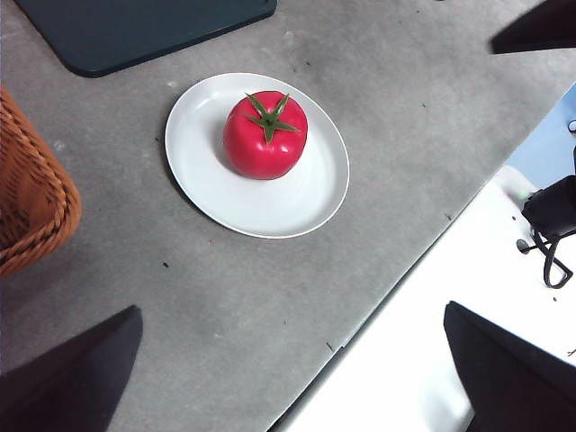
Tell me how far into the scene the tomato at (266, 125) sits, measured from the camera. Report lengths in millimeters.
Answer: The camera is 360 mm from the tomato at (266, 125).
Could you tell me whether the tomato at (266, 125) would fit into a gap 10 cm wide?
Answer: Yes
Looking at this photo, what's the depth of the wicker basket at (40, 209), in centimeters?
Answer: Close to 28.4 cm.
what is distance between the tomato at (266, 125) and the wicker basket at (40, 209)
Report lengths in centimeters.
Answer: About 18.5 cm, straight-line.
